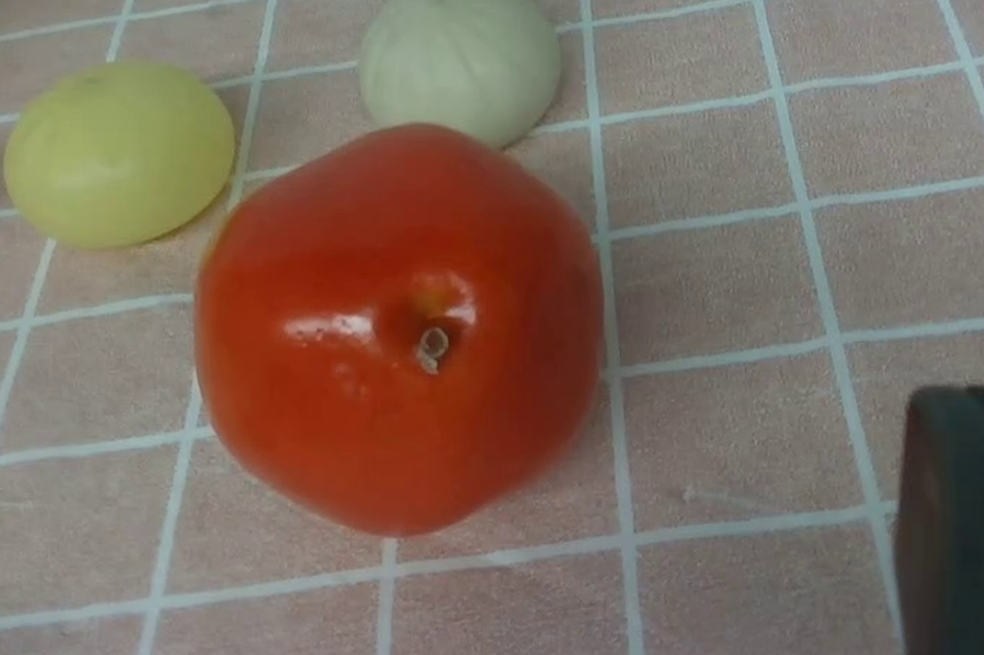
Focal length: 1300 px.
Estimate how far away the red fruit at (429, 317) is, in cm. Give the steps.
Real span ≈ 7.7 cm
Edge pixels: (215, 425), (588, 239)
Apparent span = √((588 − 215)² + (425 − 239)²) = 417 px
Depth = focal length × real span / apparent span = 1300 × 7.7 / 417 = 24.0 cm
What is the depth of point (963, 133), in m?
0.319
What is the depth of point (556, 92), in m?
0.345
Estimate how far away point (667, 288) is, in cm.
30.2
